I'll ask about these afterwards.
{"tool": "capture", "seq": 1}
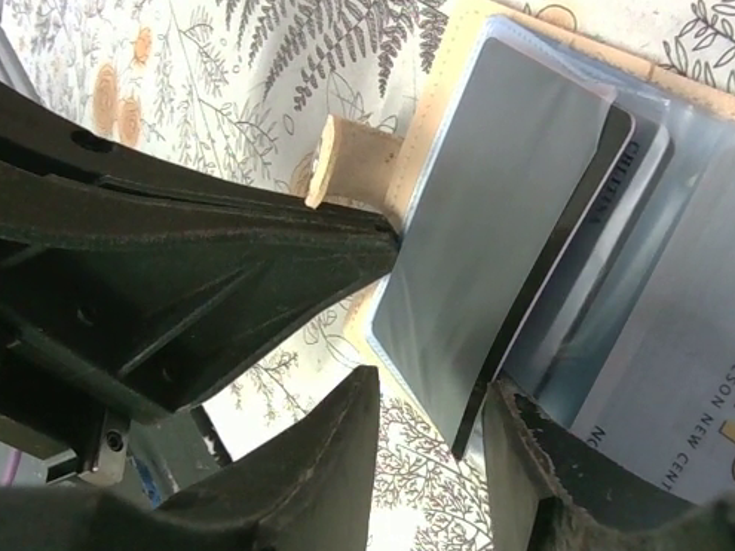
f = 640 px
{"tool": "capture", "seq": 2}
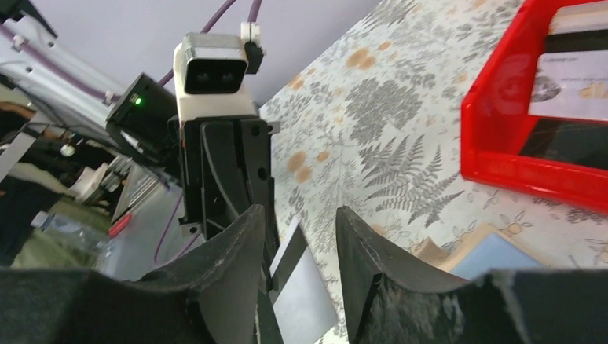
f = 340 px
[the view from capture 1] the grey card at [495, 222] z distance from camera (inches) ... 5.8
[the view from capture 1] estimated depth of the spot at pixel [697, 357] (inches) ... 4.3
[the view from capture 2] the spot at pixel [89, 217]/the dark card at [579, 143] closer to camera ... dark card at [579, 143]
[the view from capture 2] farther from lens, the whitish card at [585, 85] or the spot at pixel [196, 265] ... whitish card at [585, 85]
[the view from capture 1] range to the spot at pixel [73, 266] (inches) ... 6.2
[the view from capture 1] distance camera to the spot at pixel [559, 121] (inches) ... 5.3
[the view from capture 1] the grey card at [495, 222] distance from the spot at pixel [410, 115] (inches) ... 2.1
